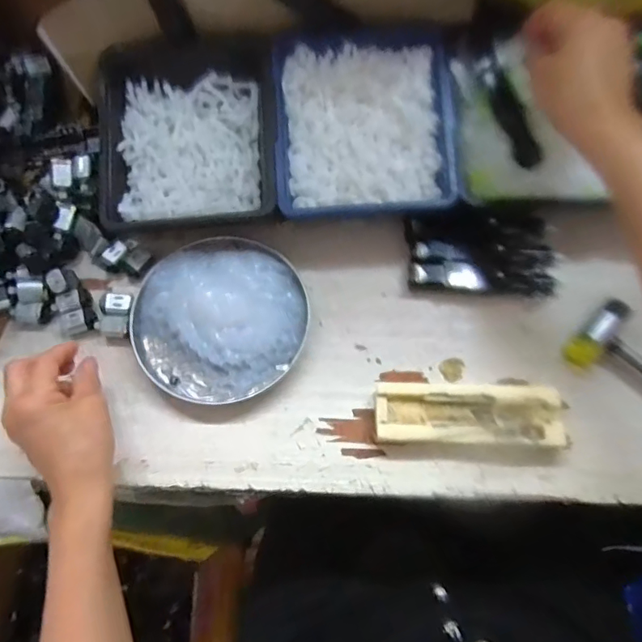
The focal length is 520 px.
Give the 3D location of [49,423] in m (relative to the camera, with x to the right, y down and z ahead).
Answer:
(-0.178, 0.067, 0.330)

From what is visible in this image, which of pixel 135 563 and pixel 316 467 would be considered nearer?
pixel 316 467

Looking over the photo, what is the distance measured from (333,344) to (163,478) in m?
0.174

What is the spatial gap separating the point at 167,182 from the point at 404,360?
257 mm

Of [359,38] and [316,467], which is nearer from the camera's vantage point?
[316,467]

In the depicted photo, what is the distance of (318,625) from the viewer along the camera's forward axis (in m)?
0.430

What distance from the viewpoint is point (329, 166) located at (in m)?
0.445

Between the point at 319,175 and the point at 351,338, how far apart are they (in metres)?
0.142

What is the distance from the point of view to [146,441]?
0.404 metres

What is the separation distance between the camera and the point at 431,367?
1.406 feet

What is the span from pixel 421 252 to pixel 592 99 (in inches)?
6.34

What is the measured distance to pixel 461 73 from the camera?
1.460ft

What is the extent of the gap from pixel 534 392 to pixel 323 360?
0.168m

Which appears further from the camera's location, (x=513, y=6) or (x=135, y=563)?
(x=135, y=563)

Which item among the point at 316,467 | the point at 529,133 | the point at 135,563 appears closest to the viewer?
the point at 316,467

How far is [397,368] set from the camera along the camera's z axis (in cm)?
42.9

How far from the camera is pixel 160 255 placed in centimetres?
45.2

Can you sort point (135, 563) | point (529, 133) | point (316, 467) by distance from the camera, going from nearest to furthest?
point (316, 467)
point (529, 133)
point (135, 563)

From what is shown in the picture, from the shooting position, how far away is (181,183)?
0.455 metres

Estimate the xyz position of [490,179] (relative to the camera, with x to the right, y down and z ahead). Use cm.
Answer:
(14.1, -11.8, 44.0)

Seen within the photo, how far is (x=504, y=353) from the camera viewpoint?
1.421 ft

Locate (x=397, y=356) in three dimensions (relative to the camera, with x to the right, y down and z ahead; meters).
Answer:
(0.064, 0.030, 0.433)

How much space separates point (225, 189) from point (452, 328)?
22.8cm
